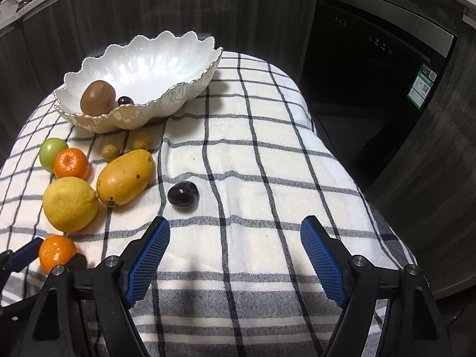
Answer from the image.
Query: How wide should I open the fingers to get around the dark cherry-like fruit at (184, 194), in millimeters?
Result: Roughly 29 millimeters.
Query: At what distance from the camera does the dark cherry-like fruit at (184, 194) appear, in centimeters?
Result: 18 centimeters or so.
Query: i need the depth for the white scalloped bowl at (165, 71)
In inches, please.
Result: It's 14 inches away.
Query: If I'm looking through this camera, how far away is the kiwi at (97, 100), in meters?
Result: The camera is 0.24 meters from the kiwi at (97, 100).
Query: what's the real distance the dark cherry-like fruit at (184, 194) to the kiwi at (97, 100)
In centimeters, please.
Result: Roughly 20 centimeters in a straight line.
